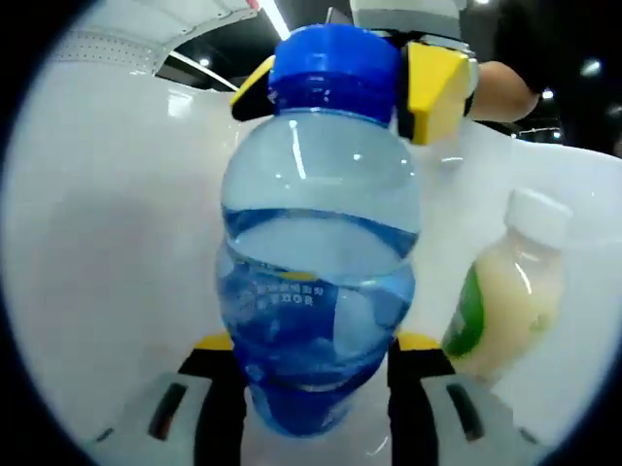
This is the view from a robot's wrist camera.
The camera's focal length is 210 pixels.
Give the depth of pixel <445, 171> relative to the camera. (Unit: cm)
11.8 cm
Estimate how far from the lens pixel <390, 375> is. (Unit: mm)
71 mm
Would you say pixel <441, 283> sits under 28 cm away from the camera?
yep
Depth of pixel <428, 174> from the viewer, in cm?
12.1 cm
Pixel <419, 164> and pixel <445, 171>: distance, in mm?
21 mm
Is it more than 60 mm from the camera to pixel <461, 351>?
yep
